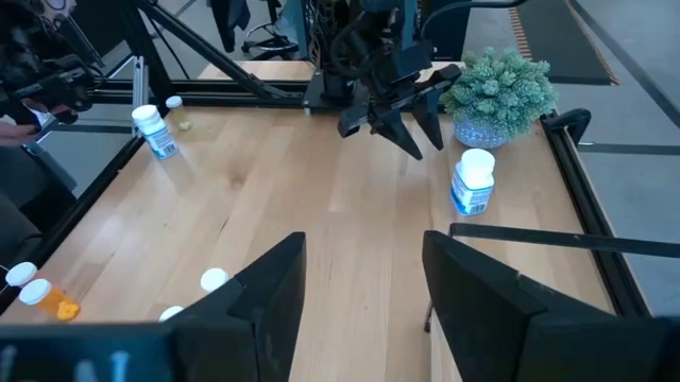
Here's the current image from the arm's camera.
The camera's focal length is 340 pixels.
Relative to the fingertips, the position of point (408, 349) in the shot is lower.
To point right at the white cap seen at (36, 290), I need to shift 339 mm left and 172 mm down.
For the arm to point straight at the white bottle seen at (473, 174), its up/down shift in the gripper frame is 73 mm down.
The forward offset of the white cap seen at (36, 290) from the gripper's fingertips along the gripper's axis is 209 mm.
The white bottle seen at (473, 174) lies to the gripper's right.
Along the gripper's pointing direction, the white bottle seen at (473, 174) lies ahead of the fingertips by 311 mm.
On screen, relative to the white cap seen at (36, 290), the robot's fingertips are higher.
